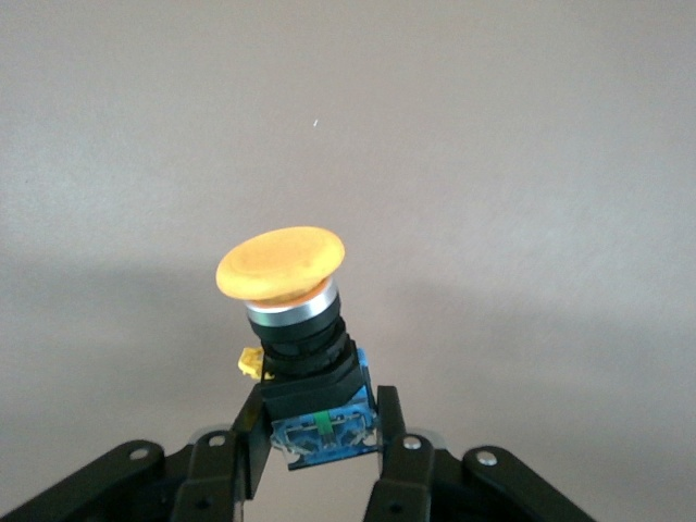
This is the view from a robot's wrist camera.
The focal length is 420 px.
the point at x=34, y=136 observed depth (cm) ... 28.1
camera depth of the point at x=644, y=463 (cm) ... 29.0
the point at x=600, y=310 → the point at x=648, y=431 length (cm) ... 9.1
